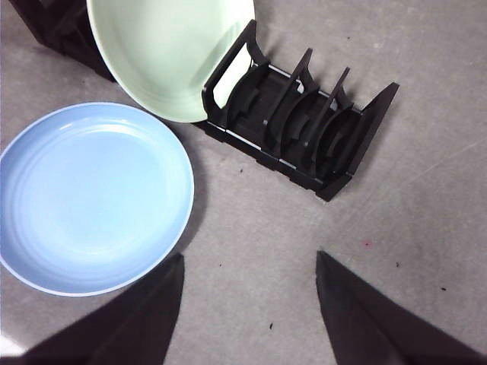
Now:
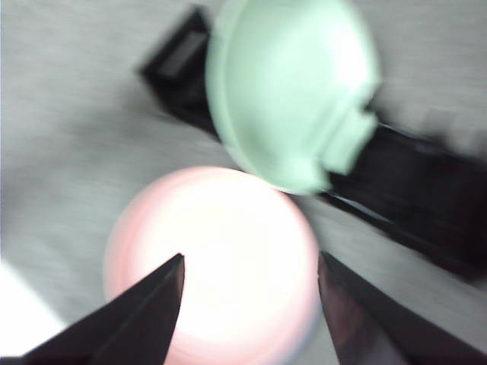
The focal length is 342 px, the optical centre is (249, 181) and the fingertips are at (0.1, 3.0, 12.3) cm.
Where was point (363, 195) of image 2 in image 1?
[239, 126]
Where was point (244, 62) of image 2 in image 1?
out of view
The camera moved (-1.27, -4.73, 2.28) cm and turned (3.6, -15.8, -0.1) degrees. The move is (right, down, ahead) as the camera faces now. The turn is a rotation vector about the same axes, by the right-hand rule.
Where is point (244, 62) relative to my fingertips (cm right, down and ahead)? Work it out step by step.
In image 1: out of view, so can't triangulate
Estimated depth ~ 31.1 cm
Right of the camera = (x - centre x) * depth / focal length = (244 - 249) * 31.1 / 342 = -0.5 cm
Down from the camera = (y - centre y) * depth / focal length = (62 - 181) * 31.1 / 342 = -10.8 cm
From the fingertips = (right, down, depth) - fingertips = (-0.5, -10.8, 31.1) - (0.1, 3.0, 12.3) = (-0.6, -13.8, 18.8) cm
Would closing now pinch that exact spot? no
